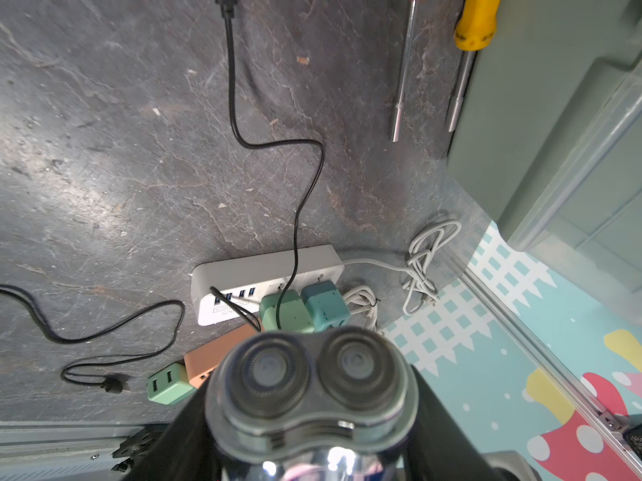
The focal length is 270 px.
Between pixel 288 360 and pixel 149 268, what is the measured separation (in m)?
0.192

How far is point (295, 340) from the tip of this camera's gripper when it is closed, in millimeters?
34

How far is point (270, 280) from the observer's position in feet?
0.830

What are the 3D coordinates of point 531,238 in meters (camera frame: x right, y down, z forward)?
(0.190, -0.002, 0.250)

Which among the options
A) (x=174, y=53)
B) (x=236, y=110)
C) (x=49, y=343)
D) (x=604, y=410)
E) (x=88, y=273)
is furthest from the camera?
(x=604, y=410)

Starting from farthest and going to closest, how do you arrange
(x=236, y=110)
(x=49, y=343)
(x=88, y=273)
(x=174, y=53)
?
(x=49, y=343), (x=88, y=273), (x=236, y=110), (x=174, y=53)

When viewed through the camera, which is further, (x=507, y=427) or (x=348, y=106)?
(x=507, y=427)

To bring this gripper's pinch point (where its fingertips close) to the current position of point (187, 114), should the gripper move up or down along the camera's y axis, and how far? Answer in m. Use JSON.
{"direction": "up", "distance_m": 0.116}

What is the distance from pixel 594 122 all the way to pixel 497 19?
9.5 cm

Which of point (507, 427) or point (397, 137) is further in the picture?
point (507, 427)

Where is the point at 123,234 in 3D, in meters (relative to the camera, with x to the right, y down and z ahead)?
(-0.136, -0.004, 0.179)

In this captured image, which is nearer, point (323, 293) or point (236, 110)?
point (236, 110)

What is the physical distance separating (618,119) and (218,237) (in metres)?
0.268

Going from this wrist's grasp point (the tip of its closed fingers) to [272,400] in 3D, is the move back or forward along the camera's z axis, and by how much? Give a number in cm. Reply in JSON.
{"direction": "back", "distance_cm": 3.3}

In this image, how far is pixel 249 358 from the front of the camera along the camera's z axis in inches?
2.70

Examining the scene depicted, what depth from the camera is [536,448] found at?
642mm

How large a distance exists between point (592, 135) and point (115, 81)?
0.871ft

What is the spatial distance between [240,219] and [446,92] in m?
0.213

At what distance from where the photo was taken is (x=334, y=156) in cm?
23.0

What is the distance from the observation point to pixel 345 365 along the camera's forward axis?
0.223ft

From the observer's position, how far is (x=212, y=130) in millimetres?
163

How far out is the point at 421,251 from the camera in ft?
1.512

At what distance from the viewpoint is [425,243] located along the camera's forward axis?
473 millimetres

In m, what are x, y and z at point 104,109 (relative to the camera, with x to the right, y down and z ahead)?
(-0.109, -0.062, 0.129)

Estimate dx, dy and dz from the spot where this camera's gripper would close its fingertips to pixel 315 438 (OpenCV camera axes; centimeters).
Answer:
(0.2, -0.6, -3.4)

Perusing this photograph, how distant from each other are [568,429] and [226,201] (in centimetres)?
89.6

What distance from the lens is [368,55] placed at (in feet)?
0.599
